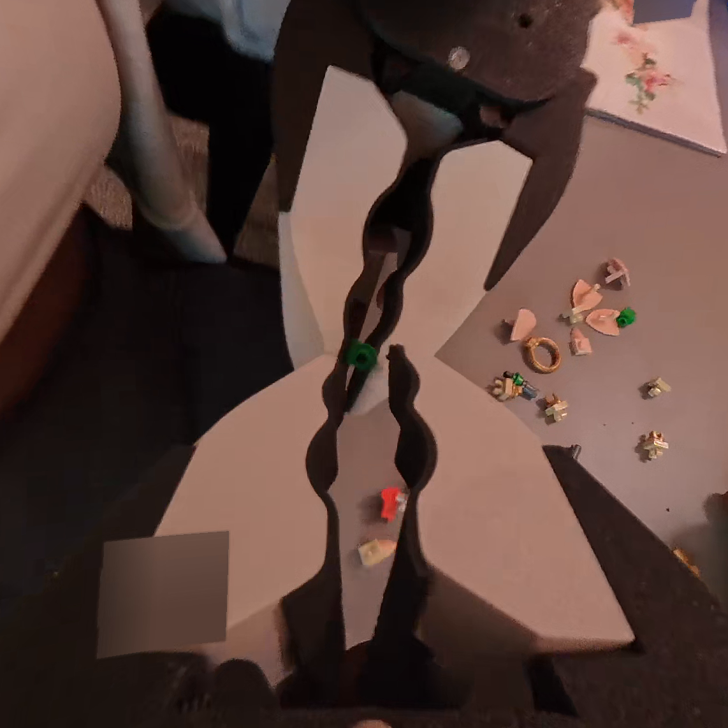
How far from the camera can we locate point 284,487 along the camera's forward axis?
0.274 feet

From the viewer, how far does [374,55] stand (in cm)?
15.1

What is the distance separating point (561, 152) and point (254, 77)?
26.2 cm

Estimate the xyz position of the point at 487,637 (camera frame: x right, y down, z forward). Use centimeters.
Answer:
(1.6, 3.5, 6.2)

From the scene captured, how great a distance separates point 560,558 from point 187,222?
329mm

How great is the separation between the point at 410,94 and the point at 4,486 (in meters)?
0.235

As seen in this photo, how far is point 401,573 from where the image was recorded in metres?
0.203

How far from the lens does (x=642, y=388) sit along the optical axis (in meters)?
0.265

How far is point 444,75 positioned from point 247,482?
4.97 inches

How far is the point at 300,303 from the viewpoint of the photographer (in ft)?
0.484

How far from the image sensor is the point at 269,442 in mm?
94

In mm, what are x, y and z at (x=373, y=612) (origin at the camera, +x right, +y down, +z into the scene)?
(4, 98, 195)

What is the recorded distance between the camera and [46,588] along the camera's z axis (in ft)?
0.223

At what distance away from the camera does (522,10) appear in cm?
14.9

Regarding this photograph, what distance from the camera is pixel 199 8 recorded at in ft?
0.884

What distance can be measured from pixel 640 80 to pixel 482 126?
291 millimetres

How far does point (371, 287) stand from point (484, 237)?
10.6 cm

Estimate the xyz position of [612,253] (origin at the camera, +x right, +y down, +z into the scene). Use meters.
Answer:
(0.145, -0.063, 0.299)
